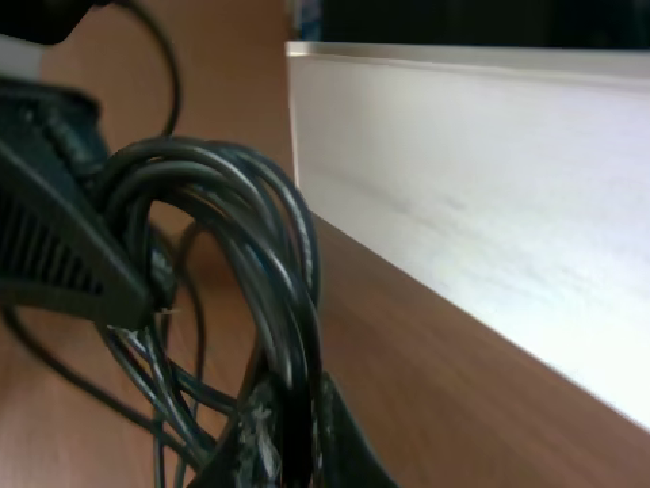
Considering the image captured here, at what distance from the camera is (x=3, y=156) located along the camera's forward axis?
12.0cm

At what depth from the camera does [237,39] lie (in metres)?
0.944

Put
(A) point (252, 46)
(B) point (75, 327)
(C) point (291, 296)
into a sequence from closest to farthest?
(C) point (291, 296), (B) point (75, 327), (A) point (252, 46)

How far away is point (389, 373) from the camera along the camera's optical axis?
0.610 m

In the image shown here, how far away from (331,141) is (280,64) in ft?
0.769

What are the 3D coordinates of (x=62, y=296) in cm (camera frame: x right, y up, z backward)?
(-8.3, -1.7, -13.4)

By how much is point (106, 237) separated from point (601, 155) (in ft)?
1.733

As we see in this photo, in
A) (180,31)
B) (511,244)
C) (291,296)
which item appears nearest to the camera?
(291,296)

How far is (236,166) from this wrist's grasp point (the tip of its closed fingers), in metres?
0.060

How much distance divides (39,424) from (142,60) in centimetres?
67.8

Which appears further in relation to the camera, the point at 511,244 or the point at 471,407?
the point at 511,244

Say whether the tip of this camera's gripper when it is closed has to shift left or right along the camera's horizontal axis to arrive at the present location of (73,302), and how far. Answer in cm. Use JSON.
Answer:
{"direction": "left", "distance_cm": 7.4}

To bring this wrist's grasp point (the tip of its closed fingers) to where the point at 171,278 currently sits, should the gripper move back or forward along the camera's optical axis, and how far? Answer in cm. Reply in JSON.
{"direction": "forward", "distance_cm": 4.6}

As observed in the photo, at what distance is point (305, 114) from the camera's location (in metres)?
1.024

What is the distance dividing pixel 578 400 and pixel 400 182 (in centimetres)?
42.4

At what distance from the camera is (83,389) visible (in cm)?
57.2

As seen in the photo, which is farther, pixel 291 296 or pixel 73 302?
pixel 73 302

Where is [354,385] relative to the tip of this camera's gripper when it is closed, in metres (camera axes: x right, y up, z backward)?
(0.044, -0.154, -0.494)

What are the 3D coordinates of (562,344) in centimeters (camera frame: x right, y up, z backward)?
(31.0, -13.2, -59.2)

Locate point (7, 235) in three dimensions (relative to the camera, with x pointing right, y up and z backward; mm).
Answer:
(-101, 3, -133)

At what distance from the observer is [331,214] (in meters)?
1.034

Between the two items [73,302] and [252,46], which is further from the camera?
[252,46]

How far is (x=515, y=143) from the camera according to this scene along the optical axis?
0.581 meters

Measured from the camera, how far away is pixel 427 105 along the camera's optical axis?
0.694 m

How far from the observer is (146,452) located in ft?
1.609

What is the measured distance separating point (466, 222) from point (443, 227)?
0.166 feet

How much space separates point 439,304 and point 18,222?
27.33 inches
